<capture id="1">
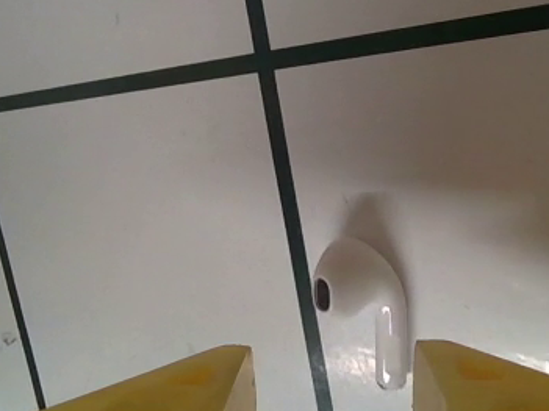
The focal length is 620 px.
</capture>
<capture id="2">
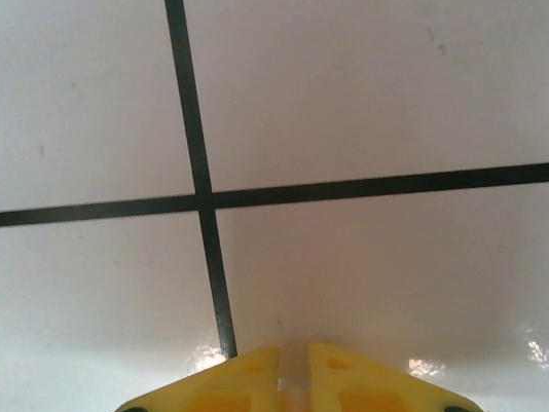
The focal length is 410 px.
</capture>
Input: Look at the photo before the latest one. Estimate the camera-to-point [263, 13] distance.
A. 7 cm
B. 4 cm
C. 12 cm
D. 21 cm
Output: C
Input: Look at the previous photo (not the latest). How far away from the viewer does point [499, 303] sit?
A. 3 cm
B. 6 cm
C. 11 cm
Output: C
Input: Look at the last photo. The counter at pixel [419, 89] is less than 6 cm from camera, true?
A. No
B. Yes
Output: A
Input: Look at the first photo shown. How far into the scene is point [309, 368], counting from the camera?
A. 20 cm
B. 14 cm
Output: B
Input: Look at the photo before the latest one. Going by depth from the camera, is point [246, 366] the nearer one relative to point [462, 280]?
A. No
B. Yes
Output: B
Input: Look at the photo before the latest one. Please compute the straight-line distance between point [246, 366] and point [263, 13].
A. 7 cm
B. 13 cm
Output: A
